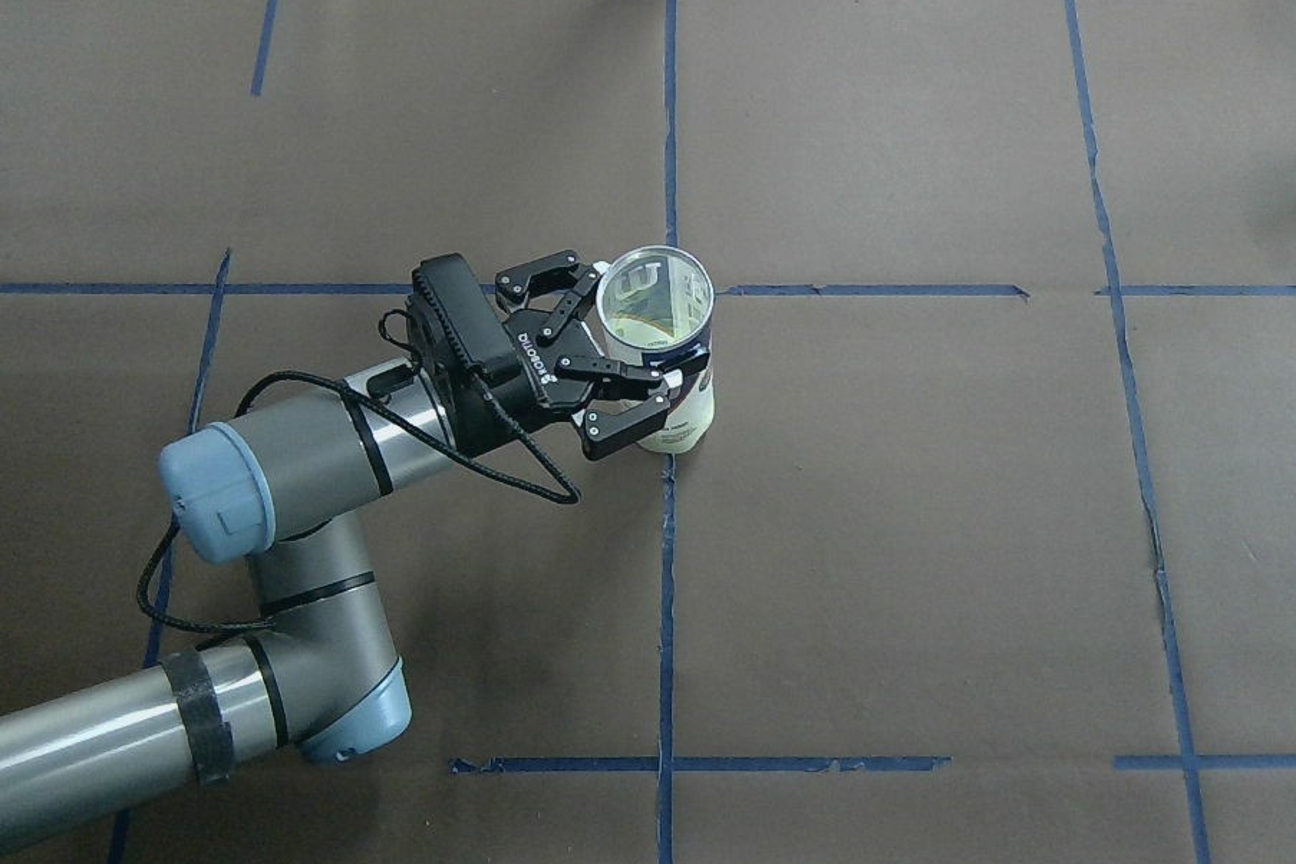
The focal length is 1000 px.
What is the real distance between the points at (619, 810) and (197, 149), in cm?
70.5
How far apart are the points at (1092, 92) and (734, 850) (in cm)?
76.5
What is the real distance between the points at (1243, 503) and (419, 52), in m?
0.85
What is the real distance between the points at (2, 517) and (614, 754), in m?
0.54
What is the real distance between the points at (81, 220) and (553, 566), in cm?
54.8
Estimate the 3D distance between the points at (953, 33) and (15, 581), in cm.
96.9
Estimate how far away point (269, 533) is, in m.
0.56
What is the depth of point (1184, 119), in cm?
97.1
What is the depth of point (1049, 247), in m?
0.92
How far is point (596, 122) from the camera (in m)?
0.96
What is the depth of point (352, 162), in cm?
94.0
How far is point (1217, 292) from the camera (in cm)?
89.9
